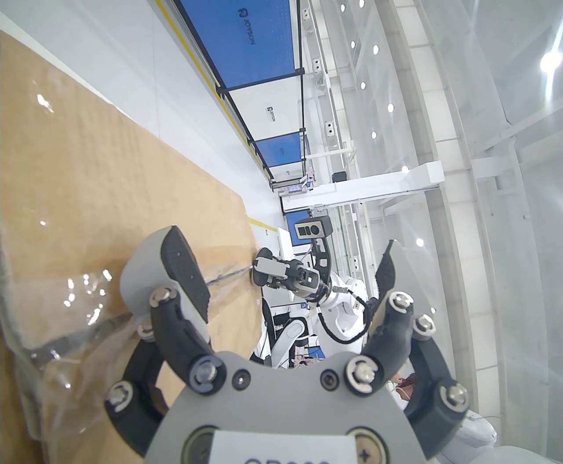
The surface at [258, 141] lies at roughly 13.6 feet from the camera.
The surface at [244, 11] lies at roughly 5.9 feet from the camera.
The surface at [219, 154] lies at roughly 8.3 feet from the camera.
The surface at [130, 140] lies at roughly 0.4 feet from the camera.
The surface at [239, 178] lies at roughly 10.7 feet from the camera.
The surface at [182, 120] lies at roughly 5.7 feet from the camera.
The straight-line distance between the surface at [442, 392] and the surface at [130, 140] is 0.7 feet.
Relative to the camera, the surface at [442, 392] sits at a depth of 0.2 feet.
